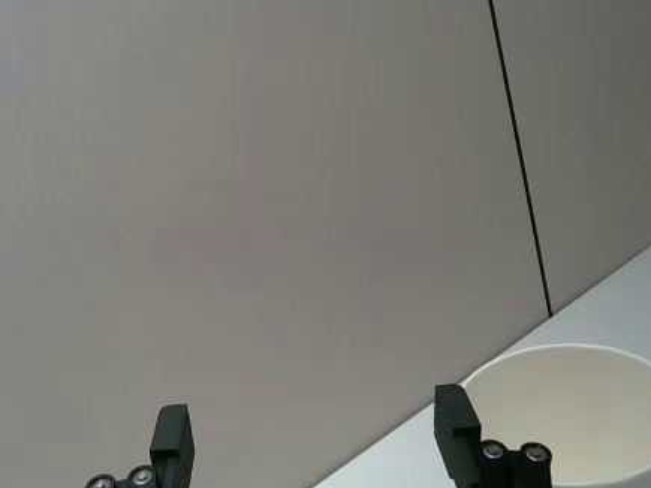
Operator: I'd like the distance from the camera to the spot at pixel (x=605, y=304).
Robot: 20.1 inches
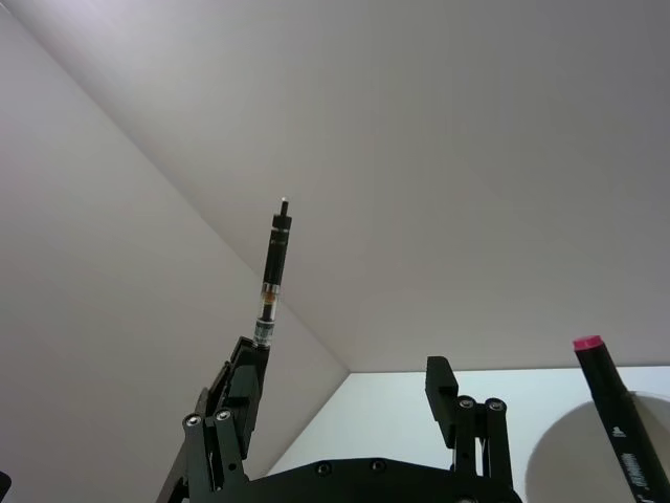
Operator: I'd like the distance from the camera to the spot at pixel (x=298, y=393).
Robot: 36.3 inches
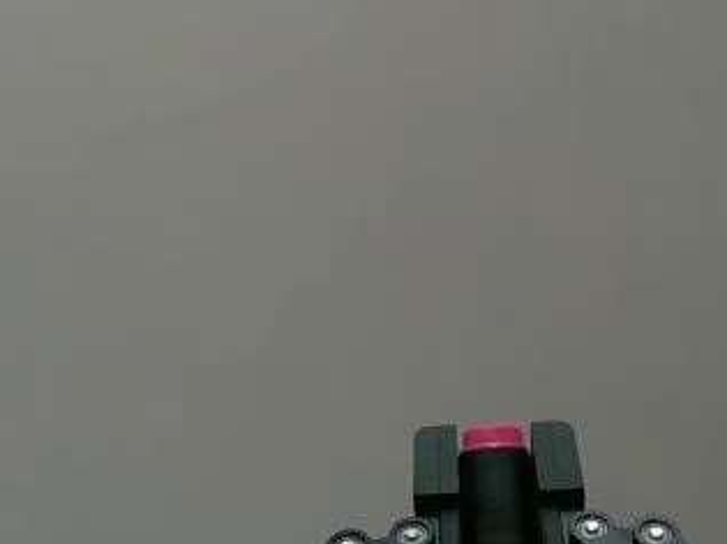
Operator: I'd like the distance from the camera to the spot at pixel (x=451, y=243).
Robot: 11.4 inches
